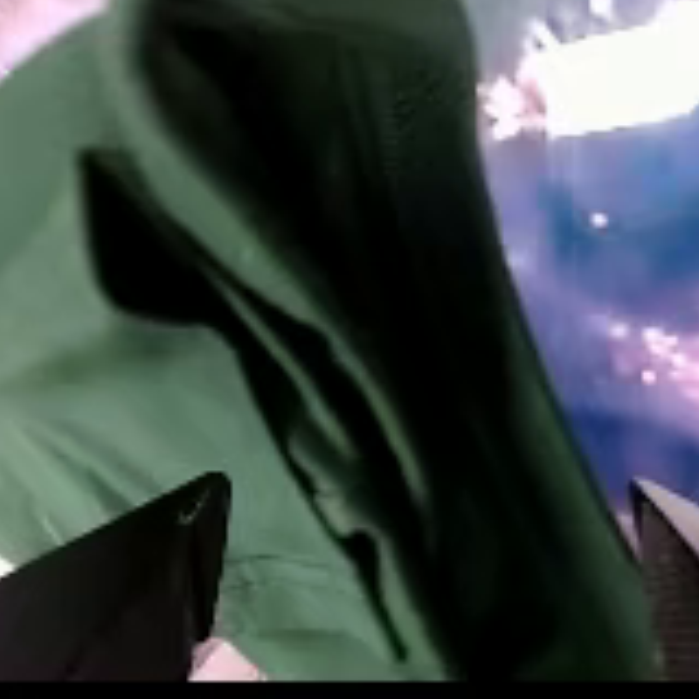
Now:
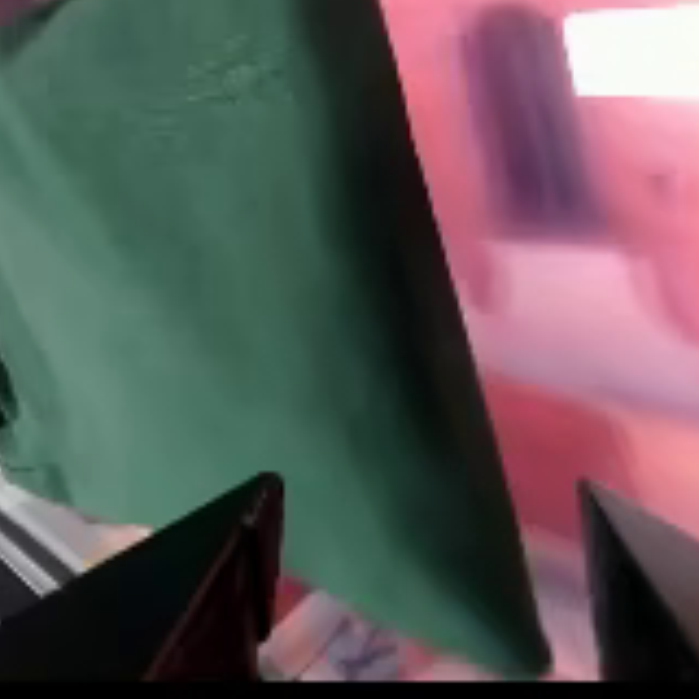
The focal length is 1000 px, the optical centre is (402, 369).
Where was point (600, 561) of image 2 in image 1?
on the gripper
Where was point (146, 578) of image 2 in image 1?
on the gripper
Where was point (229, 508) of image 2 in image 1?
on the gripper
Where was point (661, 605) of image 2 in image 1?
on the gripper
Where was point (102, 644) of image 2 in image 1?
on the gripper
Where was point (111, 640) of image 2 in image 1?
on the gripper
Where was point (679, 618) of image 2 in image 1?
on the gripper
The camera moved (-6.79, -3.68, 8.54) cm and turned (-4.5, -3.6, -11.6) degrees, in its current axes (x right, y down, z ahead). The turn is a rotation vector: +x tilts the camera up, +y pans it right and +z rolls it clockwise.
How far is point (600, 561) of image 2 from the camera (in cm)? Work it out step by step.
Match in image 1: it moves with the camera, so can't triangulate
Depth ≈ 18.6 cm
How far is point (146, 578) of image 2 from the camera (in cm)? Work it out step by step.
Match in image 1: it moves with the camera, so can't triangulate
Depth ≈ 14.9 cm
